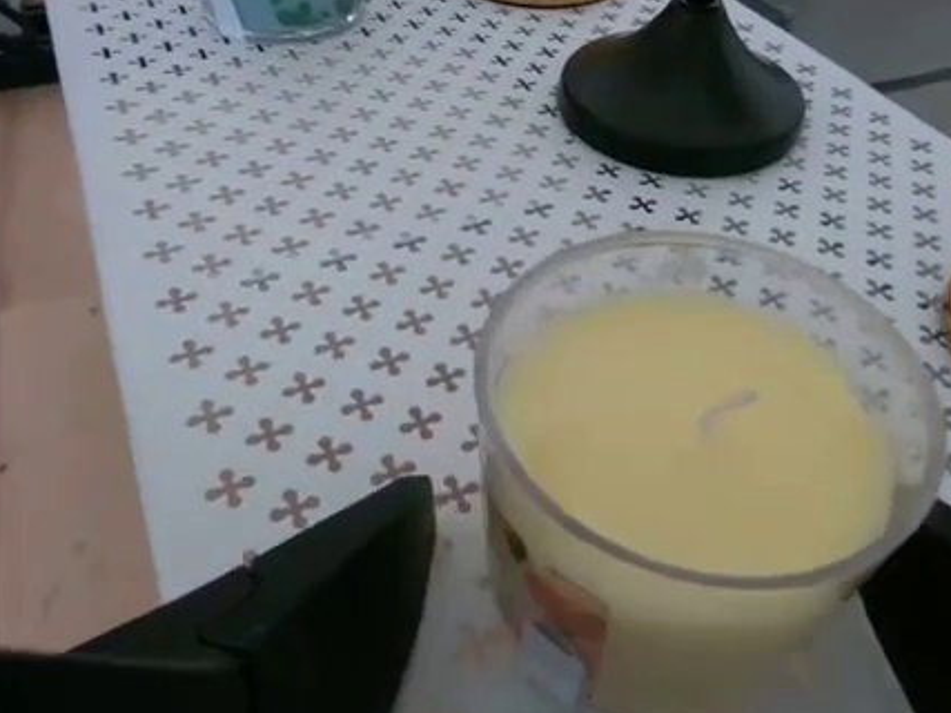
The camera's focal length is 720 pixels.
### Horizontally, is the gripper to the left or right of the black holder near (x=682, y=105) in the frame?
left

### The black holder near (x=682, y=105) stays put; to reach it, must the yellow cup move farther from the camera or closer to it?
farther

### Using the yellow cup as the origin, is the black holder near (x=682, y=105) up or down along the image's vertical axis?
up

